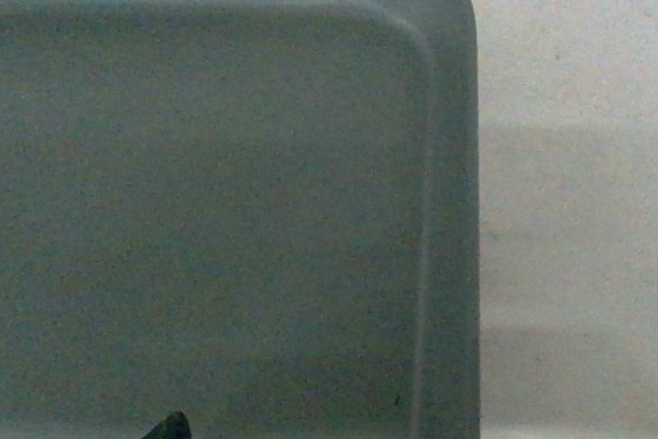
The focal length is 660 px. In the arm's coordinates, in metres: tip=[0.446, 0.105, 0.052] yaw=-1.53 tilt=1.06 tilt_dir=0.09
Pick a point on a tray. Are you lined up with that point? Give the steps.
Tray: pixel (167, 159)
Where the gripper would land if lowered vertically: (457, 427)
Offset right in the picture ≈ -0.061 m
Offset up in the picture ≈ 0.061 m
Picture right, in the arm's axes = (cos(yaw), sin(yaw)) = (cos(-1.53), sin(-1.53)) = (0.041, -0.999)
Picture up, in the arm's axes = (-sin(yaw), cos(yaw)) = (0.999, 0.041)
Move = offset right × picture right + offset up × picture up = -0.061 × (0.041, -0.999) + 0.061 × (0.999, 0.041) = (0.058, 0.063) m
New position = tip + move = (0.446, 0.105) + (0.058, 0.063) = (0.504, 0.168) m
Length of the move = √(0.058² + 0.063²) = 0.086 m
Lined up (within 0.02 m)? 0.086 ≥ 0.02, so no
